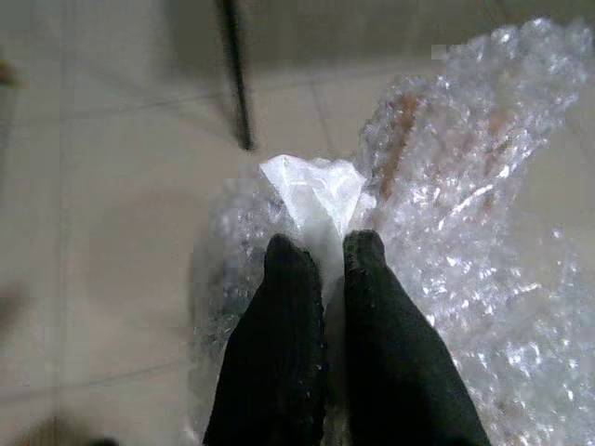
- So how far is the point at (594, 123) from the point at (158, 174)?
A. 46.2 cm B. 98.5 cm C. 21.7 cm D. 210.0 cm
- B. 98.5 cm
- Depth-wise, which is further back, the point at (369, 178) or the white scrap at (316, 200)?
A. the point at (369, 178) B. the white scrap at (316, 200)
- A. the point at (369, 178)
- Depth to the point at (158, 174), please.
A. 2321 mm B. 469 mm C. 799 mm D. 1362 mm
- C. 799 mm
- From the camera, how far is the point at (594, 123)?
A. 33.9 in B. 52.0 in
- A. 33.9 in
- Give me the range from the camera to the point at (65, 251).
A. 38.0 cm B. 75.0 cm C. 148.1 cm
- B. 75.0 cm
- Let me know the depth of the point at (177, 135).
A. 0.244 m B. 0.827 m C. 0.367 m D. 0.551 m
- B. 0.827 m
